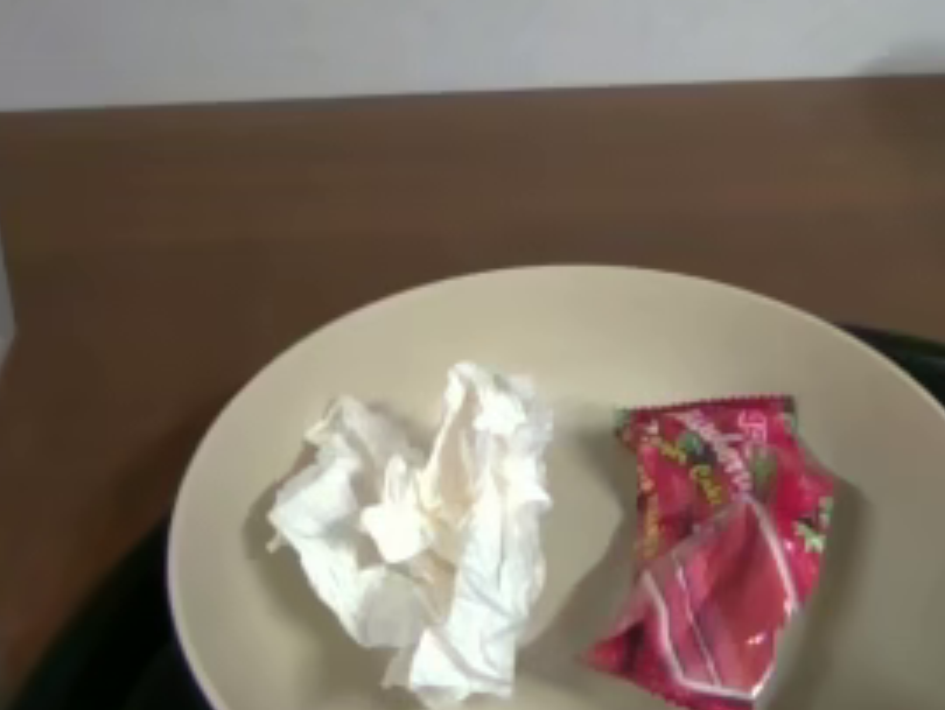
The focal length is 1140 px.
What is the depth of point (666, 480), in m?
0.32
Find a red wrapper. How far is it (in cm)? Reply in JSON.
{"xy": [736, 487], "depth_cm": 30.3}
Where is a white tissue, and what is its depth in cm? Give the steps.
Position in the image: (407, 529)
Endpoints: (278, 535), (537, 535)
Size in pixels = 537 - 278 = 259 px
Real size ≈ 6.4 cm
Depth = focal length * real size / size in pixels = 1140 * 6.4 / 259 = 28.2 cm
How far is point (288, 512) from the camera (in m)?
0.28
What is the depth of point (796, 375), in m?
0.34
